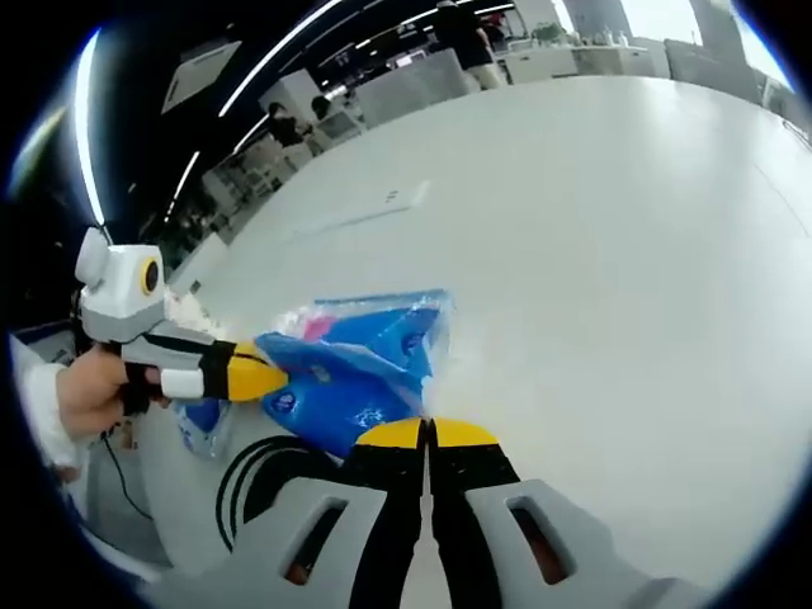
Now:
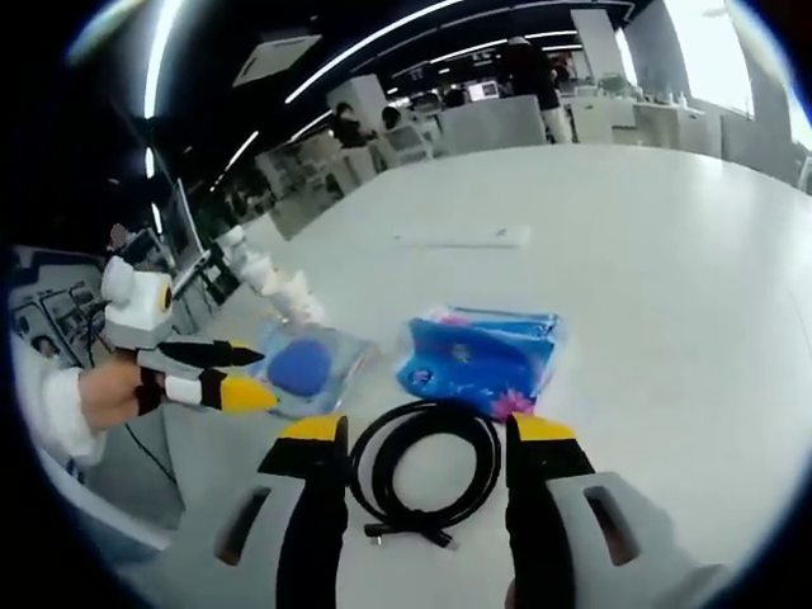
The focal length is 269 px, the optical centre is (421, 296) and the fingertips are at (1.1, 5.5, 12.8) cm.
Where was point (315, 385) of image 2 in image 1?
[211, 418]
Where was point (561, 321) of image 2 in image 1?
[443, 297]
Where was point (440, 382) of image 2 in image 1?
[305, 406]
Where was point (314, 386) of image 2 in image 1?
[210, 420]
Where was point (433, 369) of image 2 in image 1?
[296, 393]
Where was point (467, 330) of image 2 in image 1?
[313, 347]
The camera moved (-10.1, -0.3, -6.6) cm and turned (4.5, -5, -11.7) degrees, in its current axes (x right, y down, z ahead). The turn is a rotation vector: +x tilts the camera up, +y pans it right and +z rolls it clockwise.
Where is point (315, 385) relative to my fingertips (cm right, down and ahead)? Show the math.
In image 1: (211, 418)
Lens distortion: too large to triangulate
Estimated depth ≈ 26.5 cm
Right of the camera ≈ -11.5 cm
Down from the camera ≈ 9.7 cm
From the fingertips = (right, down, depth) - fingertips = (-11.5, 9.7, 26.5) - (1.1, 5.5, 12.8) = (-12.6, 4.2, 13.7) cm
If I closed now, would that point be between the fingertips? no
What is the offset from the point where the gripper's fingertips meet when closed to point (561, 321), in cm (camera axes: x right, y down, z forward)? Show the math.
In image 1: (443, 297)
Lens distortion: too large to triangulate
Estimated depth ≈ 22.4 cm
Right of the camera ≈ 12.9 cm
Down from the camera ≈ 2.3 cm
From the fingertips = (right, down, depth) - fingertips = (12.9, 2.3, 22.4) - (1.1, 5.5, 12.8) = (11.8, -3.2, 9.6) cm
If I closed now, would that point be between the fingertips? no
